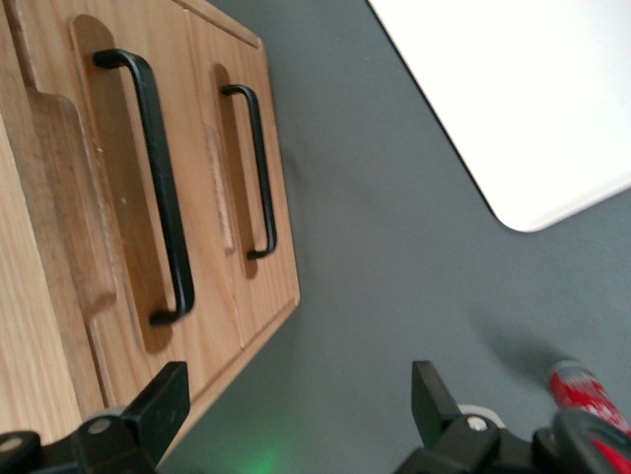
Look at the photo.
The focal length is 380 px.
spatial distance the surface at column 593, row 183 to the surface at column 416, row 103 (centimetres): 20.7
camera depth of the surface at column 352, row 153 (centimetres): 47.1
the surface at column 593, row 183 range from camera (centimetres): 40.1
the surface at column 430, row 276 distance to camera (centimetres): 47.6
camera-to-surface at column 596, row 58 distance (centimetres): 37.8
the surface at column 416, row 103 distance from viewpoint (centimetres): 43.7
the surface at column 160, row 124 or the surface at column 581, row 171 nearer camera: surface at column 160, row 124
